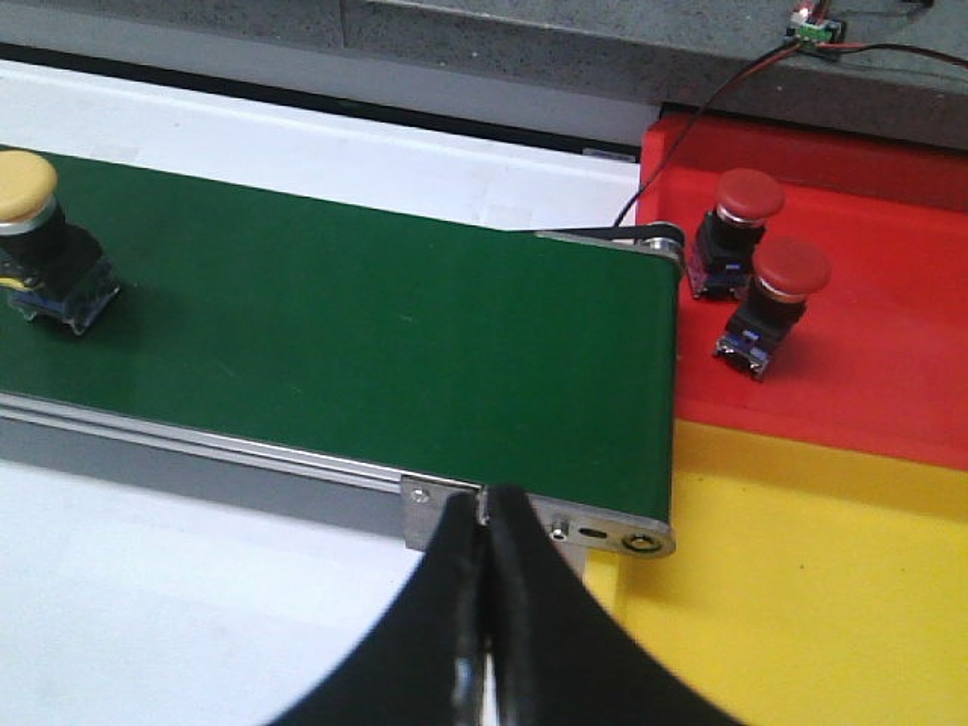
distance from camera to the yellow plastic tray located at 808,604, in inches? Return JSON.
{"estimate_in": 13.6}
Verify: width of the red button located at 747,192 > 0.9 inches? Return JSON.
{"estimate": true}
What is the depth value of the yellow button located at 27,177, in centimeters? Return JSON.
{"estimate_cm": 29.5}
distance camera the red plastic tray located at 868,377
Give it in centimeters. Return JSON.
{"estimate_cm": 42.9}
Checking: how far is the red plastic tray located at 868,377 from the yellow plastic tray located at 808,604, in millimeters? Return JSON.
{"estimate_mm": 148}
